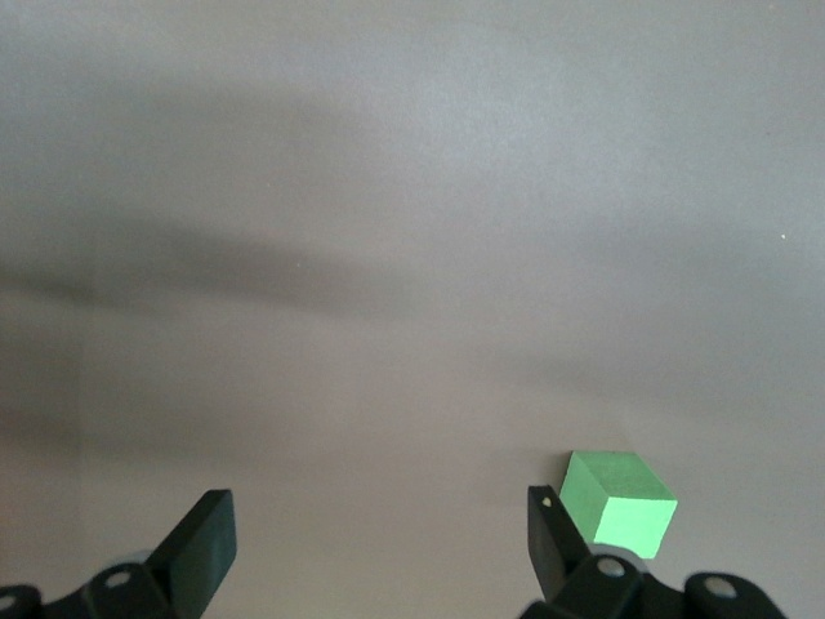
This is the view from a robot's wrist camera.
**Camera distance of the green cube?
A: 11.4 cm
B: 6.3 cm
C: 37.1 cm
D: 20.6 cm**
C

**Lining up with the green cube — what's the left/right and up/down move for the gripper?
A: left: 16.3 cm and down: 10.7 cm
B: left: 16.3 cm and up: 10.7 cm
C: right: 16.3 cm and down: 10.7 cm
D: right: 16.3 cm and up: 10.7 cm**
C

